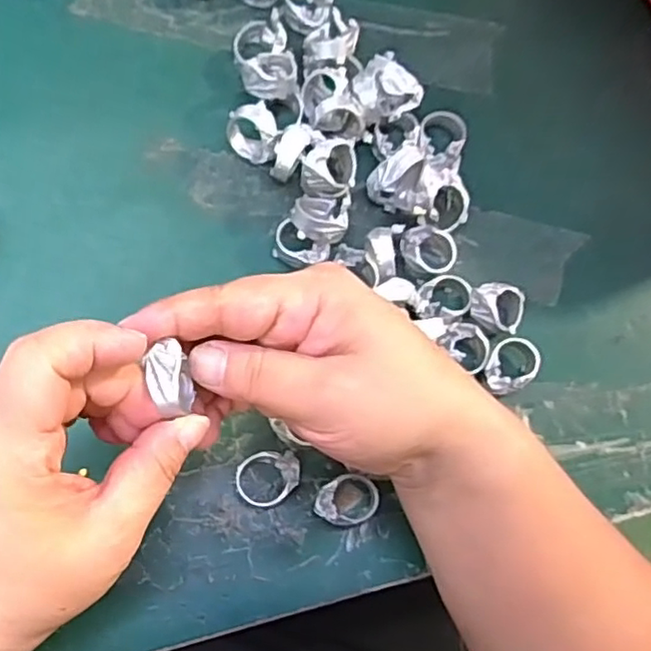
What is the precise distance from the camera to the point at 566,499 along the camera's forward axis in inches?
10.24

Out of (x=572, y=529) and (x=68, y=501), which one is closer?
(x=68, y=501)

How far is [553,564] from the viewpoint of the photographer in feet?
0.819

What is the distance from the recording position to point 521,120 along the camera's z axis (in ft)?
1.286

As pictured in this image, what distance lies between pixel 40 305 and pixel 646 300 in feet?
1.028

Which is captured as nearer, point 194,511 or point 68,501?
point 68,501

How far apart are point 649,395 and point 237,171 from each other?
241mm

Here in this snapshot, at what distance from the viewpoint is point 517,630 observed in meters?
0.261

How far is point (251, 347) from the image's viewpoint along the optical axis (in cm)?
22.9

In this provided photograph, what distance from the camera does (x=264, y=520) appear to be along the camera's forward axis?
287 millimetres

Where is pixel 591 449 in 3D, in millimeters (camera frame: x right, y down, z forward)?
(127, 67, 333)

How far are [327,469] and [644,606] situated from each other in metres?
0.141

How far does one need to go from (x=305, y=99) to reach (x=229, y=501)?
0.710ft

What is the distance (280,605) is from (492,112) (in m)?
0.286

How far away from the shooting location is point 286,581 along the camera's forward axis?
28.0 cm

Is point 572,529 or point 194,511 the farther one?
point 194,511

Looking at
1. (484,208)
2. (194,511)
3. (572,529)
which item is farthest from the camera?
(484,208)

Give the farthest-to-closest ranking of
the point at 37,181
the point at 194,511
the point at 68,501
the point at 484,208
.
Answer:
the point at 484,208 → the point at 37,181 → the point at 194,511 → the point at 68,501

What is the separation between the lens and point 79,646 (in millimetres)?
248

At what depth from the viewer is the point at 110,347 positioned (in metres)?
0.186

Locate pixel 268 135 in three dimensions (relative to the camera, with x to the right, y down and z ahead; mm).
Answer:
(-35, -91, 342)

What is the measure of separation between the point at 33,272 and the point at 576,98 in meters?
0.307

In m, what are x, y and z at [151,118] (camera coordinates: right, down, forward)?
(-0.099, -0.108, 0.355)
